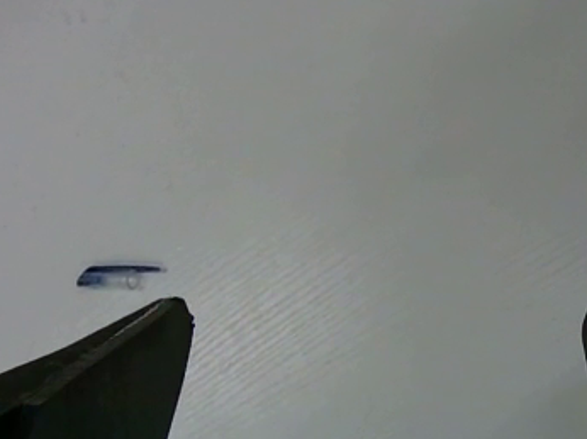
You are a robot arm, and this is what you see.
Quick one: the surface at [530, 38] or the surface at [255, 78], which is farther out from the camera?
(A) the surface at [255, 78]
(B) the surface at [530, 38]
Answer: (A)
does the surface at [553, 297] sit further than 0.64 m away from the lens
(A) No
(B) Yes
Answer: (A)
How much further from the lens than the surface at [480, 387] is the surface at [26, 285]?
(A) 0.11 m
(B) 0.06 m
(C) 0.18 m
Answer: (A)
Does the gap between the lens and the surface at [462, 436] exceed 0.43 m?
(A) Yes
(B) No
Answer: (B)
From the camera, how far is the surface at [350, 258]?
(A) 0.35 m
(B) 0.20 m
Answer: (A)
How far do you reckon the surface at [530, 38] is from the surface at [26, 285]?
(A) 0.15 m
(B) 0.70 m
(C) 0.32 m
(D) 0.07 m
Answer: (C)
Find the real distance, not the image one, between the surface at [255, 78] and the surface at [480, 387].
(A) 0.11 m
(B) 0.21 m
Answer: (B)
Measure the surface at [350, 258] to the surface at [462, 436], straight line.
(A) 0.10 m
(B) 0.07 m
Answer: (A)
